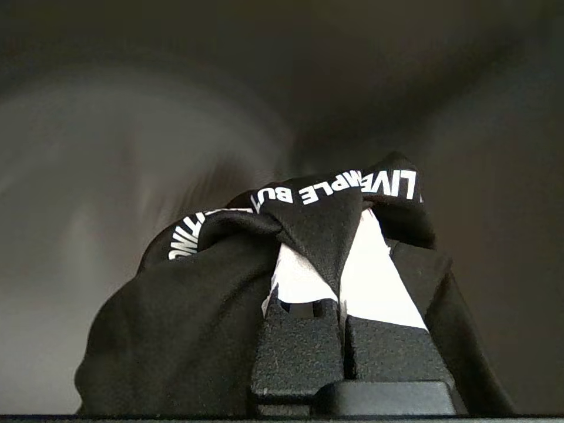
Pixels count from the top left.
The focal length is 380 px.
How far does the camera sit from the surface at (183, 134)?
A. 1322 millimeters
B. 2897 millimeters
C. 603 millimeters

C

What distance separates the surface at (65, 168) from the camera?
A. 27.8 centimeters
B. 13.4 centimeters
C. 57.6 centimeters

C

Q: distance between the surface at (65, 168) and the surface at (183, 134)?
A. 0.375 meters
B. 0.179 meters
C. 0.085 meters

B

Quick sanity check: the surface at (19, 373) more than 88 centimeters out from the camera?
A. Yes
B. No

B

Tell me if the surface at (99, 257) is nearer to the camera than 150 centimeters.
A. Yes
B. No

A

